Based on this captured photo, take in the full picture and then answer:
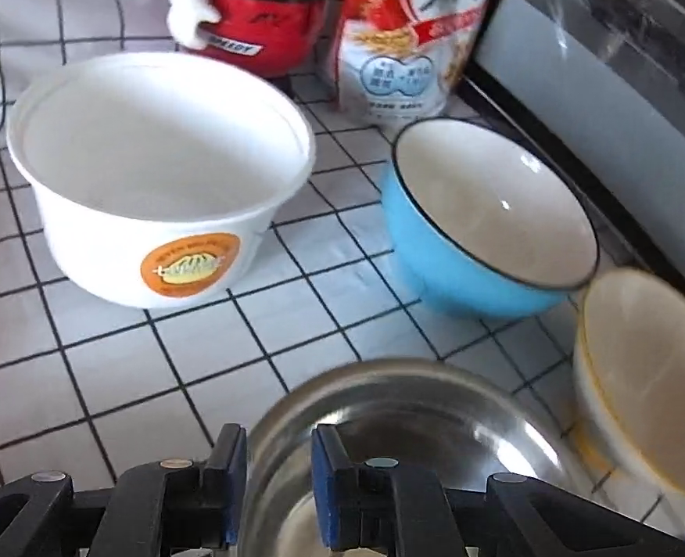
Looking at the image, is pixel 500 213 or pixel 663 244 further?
pixel 663 244

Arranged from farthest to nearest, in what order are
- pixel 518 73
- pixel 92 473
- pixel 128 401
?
1. pixel 518 73
2. pixel 128 401
3. pixel 92 473

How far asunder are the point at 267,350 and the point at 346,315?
5.5 cm

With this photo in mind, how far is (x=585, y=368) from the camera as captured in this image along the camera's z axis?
0.275 metres

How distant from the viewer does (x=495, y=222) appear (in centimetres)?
38.0

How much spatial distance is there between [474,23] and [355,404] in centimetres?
35.9

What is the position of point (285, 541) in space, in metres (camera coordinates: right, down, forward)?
(-0.022, 0.108, 0.222)

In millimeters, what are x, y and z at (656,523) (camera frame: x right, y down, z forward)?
(207, 153, 314)

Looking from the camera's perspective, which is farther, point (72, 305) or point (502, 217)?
point (502, 217)

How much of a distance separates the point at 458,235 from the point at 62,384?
0.823 ft

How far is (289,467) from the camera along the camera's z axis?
0.702 feet

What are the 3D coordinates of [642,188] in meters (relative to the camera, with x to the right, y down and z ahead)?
(0.252, -0.076, 0.440)

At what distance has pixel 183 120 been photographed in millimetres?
318

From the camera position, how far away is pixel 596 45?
1.445ft

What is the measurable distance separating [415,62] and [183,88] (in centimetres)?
18.2

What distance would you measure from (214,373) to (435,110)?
30.0 centimetres

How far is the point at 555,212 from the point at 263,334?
20.7cm

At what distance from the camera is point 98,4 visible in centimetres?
34.8

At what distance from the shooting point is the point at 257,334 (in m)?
0.303

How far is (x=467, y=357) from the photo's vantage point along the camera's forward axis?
344 millimetres

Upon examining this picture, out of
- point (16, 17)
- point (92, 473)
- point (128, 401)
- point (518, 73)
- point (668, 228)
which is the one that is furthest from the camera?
point (518, 73)

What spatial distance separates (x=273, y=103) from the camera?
0.305m

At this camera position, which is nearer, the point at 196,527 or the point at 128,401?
the point at 196,527
